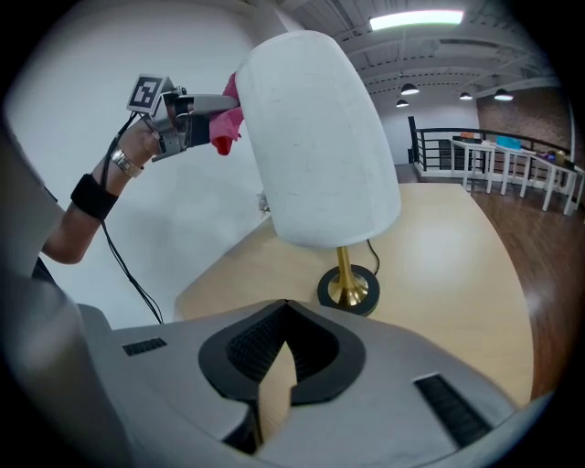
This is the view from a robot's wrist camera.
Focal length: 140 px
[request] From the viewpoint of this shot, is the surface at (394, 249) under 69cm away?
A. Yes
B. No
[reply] A
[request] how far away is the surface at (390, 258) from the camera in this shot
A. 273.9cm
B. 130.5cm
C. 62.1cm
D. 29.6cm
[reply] D
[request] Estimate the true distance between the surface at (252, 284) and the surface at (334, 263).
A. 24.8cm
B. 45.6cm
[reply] A
